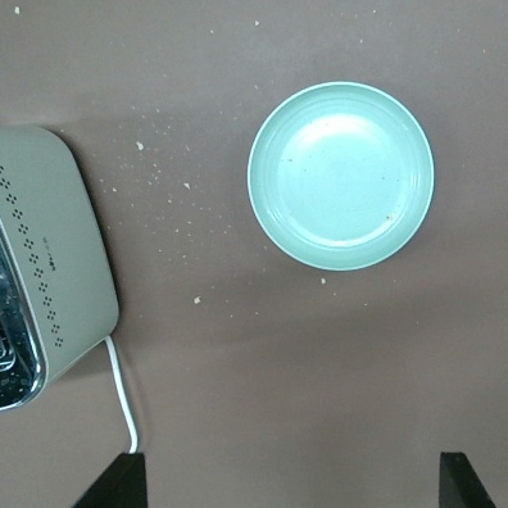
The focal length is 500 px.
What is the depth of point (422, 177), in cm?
53.4
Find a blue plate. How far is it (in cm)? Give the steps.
Position in the image: (340, 166)
Edges: (340, 82), (340, 270)
Size in pixels = 270 - 82 = 188 px
Actual size ≈ 19.9 cm
Distance from the camera = focal length * actual size / size in pixels = 500 * 19.9 / 188 = 52.9 cm
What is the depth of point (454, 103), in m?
0.531
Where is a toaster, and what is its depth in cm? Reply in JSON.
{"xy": [16, 298], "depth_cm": 40.5}
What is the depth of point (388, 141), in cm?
53.2
